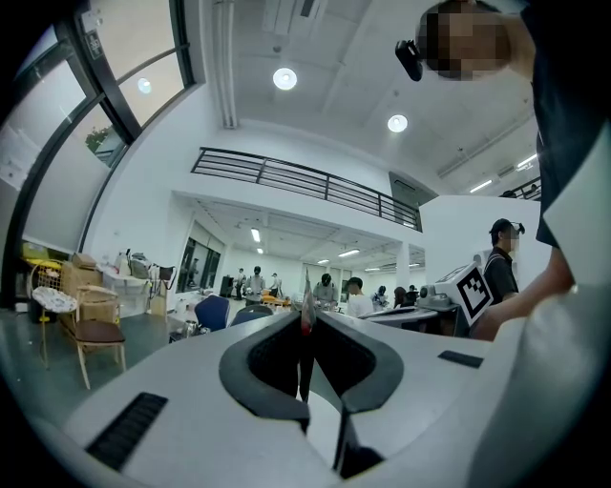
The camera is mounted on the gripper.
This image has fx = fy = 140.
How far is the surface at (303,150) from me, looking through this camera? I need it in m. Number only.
3.948

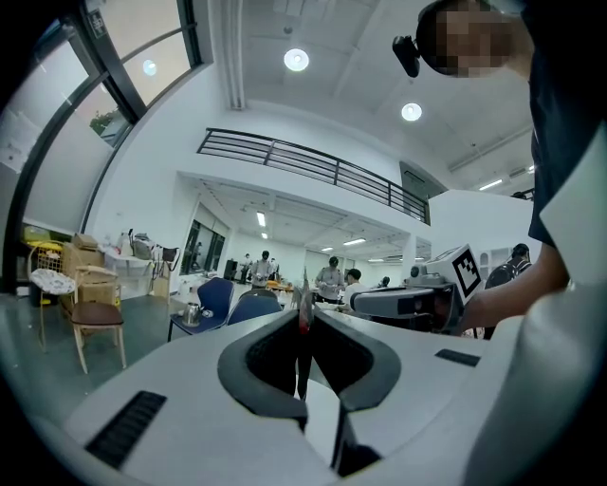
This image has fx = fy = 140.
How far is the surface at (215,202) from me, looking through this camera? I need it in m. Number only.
4.700

